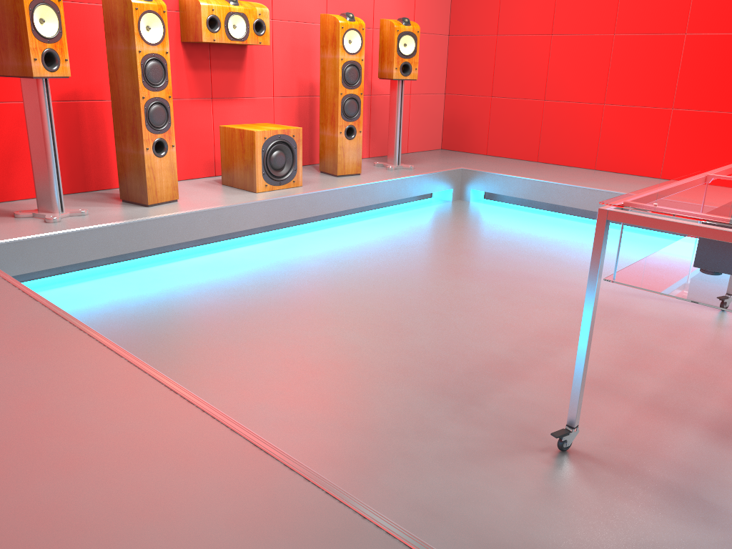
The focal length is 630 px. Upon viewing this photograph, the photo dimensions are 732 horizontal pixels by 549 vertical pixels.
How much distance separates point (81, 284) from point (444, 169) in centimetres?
283

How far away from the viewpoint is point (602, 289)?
303cm

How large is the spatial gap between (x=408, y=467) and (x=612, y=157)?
3948mm

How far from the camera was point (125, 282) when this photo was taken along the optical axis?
292 cm

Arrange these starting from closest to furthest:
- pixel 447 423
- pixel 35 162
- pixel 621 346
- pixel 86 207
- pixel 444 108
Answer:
pixel 447 423 → pixel 621 346 → pixel 35 162 → pixel 86 207 → pixel 444 108

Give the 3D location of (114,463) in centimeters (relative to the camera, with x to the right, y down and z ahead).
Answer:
(-48, 36, 121)

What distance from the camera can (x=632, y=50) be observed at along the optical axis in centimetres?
462

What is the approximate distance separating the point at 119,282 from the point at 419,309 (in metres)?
1.38

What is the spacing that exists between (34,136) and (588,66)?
12.8ft

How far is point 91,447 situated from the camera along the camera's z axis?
49.6 inches

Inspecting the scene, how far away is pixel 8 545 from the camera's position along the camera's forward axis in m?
1.00

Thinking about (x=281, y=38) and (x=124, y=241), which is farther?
(x=281, y=38)

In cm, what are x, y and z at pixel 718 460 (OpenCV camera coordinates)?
(95, 50, 171)

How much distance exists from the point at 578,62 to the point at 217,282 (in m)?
3.46

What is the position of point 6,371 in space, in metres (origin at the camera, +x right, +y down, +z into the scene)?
(-0.88, 0.24, 1.55)

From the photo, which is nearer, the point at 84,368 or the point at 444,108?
the point at 84,368

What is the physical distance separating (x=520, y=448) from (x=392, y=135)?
336 centimetres

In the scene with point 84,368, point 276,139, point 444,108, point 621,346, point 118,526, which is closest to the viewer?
point 118,526

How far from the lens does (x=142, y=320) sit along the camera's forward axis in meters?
2.51

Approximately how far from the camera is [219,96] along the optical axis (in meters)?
4.08

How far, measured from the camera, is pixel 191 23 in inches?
145

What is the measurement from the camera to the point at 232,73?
412 cm

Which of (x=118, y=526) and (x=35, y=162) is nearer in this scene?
(x=118, y=526)
